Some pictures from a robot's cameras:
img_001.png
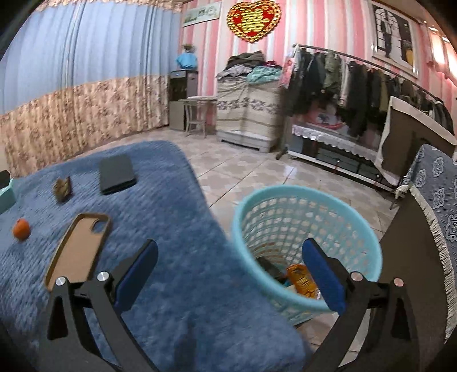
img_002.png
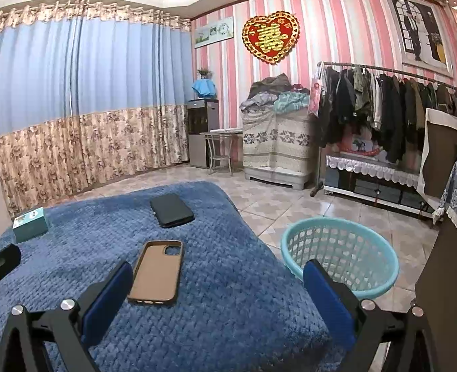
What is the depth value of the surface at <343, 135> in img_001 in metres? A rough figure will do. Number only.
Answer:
1.7
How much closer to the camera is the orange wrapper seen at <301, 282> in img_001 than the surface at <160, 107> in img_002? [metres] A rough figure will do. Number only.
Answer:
2.5
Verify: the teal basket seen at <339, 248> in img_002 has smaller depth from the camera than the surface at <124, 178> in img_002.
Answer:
Yes.
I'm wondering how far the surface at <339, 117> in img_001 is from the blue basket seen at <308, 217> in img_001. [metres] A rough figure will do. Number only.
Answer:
2.0
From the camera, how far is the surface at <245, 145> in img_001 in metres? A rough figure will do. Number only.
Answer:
2.1
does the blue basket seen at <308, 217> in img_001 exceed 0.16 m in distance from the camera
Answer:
Yes.
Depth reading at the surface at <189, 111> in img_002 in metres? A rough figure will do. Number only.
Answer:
3.0
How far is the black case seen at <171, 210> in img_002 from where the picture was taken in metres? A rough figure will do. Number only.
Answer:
0.5
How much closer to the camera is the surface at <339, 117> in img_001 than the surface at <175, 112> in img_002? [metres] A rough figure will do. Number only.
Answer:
1.3
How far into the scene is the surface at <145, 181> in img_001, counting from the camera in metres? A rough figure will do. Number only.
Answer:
0.3
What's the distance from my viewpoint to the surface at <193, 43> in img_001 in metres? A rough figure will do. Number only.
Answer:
2.2
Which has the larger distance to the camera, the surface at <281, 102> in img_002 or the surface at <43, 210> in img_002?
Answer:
surface at <281, 102> in img_002
